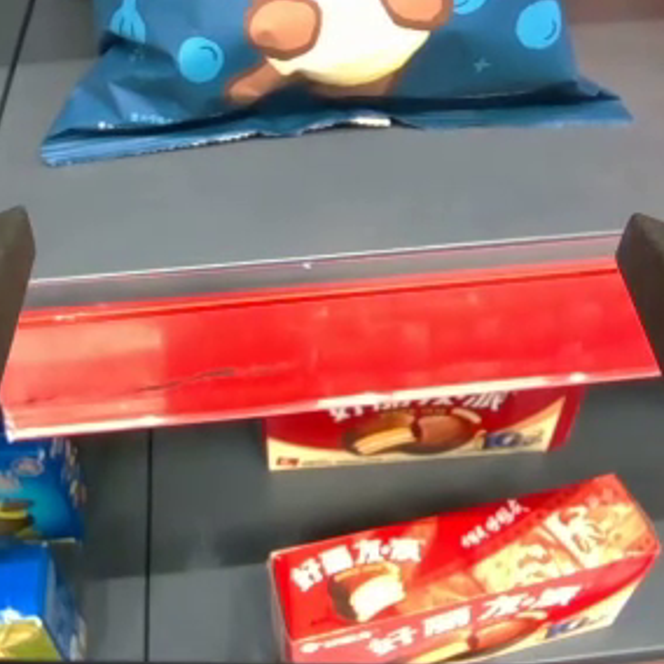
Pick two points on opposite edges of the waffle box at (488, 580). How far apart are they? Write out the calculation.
True size ≈ 25.6 cm
Edges: (279, 629), (657, 541)
Size in pixels = sqrt((657 - 279)^2 + (629 - 541)^2) = 388 px
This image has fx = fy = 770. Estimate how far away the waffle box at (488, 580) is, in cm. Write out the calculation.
Distance = focal length * true size / size in pixels = 770 * 25.6 / 388 = 50.8 cm
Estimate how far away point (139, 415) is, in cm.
24.2
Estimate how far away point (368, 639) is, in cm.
47.1
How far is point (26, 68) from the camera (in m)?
0.33
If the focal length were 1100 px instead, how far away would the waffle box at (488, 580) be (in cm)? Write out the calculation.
Distance = focal length * true size / size in pixels = 1100 * 25.6 / 388 = 72.6 cm
